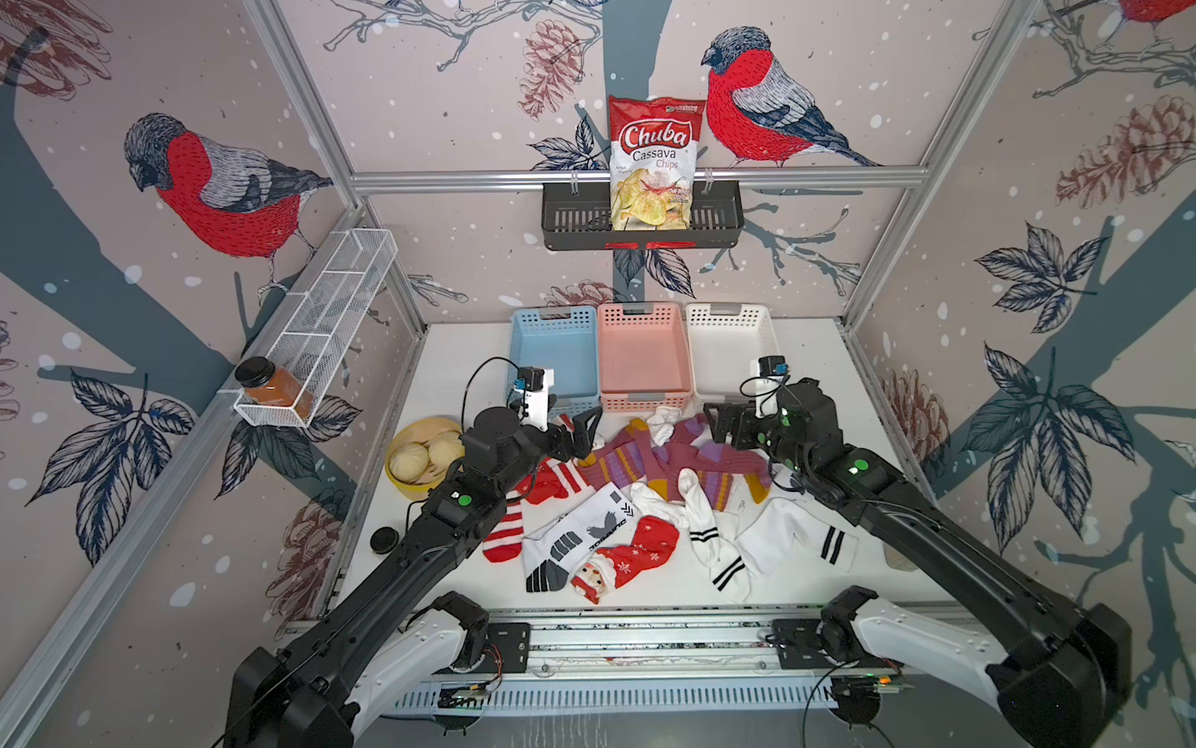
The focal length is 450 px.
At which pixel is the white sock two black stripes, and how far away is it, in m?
(728, 570), 0.815 m
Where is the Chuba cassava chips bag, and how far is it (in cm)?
(654, 140), 86.5 cm
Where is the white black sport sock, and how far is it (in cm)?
(551, 557), 81.2 cm
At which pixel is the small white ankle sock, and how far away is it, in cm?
(649, 502), 88.5 cm
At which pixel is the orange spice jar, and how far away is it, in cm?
(265, 382), 60.5 cm
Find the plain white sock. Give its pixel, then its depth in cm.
(762, 547), 84.6 cm
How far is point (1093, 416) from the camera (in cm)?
64.8
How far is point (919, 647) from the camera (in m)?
0.54
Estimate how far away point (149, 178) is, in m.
0.56
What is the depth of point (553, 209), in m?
0.96
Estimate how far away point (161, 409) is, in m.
0.57
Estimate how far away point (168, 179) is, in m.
0.59
